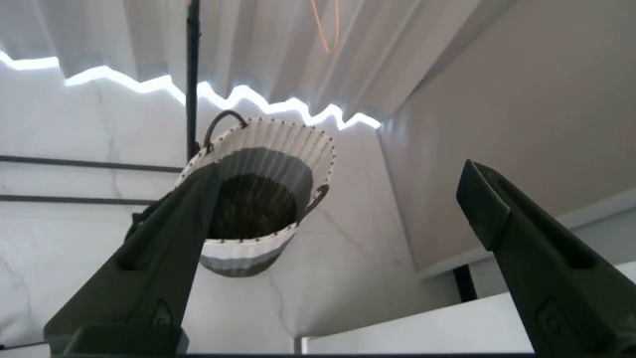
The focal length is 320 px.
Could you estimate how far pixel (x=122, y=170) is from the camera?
The depth is 118.6cm.

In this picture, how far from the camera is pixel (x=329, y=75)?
It's 146.4cm away.

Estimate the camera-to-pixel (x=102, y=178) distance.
Roughly 115.0cm.

